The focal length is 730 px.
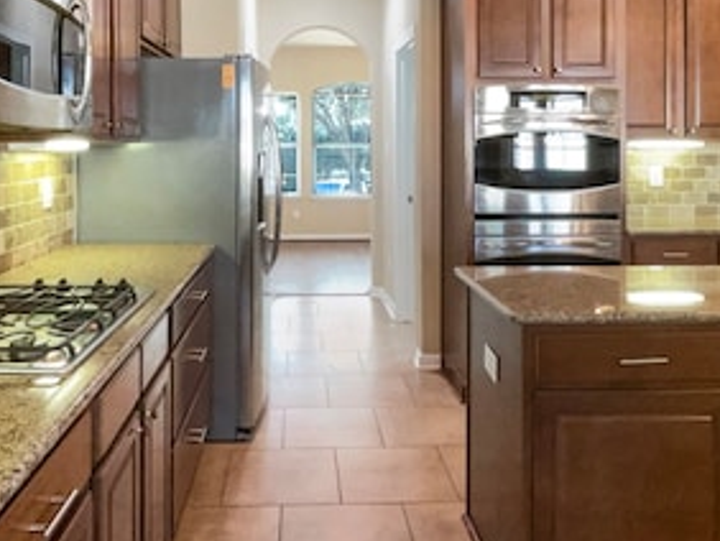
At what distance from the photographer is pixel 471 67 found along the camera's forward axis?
3540mm

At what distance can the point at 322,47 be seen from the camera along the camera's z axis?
9031mm

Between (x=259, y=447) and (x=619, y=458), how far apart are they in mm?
1687

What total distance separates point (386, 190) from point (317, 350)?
4.74ft

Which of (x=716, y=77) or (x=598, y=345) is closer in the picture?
(x=598, y=345)

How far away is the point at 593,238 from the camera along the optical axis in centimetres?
370

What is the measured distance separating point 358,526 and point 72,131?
5.44ft

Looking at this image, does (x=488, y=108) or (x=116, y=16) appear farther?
(x=488, y=108)

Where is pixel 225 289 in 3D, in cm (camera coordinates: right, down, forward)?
(-58, 6, 315)

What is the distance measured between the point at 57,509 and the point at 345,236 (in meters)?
8.39

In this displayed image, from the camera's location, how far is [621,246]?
3.71 m

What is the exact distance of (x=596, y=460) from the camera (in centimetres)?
204

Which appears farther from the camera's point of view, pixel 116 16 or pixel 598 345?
pixel 116 16

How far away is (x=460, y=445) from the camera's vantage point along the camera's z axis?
3376mm

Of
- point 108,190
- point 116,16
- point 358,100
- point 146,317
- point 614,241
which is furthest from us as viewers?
point 358,100

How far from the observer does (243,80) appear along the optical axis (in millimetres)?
3040

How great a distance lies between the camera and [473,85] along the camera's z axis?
355 centimetres

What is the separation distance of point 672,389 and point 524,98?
1.95 m

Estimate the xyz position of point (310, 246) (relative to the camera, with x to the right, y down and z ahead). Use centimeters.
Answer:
(-65, -37, 921)

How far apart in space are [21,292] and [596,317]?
156 cm

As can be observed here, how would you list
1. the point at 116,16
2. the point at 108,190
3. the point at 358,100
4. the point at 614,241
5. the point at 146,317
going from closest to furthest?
the point at 146,317 → the point at 116,16 → the point at 108,190 → the point at 614,241 → the point at 358,100

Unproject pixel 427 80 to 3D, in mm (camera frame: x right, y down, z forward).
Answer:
(396, -1142, 4192)

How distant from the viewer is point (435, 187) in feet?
14.1
